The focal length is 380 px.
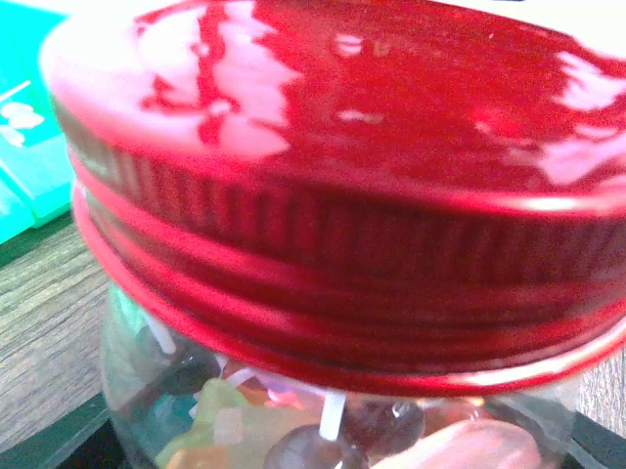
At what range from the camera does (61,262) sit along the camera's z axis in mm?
184

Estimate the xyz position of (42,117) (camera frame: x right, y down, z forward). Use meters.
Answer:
(-0.196, -0.086, 0.270)

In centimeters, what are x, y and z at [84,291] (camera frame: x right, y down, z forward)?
(-10.5, 2.4, 17.2)

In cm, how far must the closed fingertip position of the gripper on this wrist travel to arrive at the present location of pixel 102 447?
5.1

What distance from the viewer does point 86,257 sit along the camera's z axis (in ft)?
0.615

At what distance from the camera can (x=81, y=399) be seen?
5.33 inches

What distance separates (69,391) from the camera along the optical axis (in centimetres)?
13.7

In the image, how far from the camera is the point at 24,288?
0.169 metres

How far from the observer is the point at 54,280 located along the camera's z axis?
174mm

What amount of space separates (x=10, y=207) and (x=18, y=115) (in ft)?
0.509

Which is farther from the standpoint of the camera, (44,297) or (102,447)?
(44,297)

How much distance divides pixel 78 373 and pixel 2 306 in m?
0.053

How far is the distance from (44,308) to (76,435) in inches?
5.20

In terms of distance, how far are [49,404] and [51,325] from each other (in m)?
0.036

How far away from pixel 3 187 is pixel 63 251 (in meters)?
0.043

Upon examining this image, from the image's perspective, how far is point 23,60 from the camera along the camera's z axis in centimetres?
26.8

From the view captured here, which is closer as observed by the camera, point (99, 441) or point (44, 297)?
point (99, 441)

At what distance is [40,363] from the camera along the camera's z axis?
144mm

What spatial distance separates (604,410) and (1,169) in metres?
0.266

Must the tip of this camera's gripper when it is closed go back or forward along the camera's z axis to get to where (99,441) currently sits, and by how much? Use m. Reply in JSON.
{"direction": "back", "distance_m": 0.039}

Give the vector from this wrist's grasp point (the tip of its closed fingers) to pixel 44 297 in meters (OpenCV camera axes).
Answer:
(-0.121, -0.008, 0.072)

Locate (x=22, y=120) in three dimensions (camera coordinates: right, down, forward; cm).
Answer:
(-20.4, -8.1, 26.2)

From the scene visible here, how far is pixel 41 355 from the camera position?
146 mm
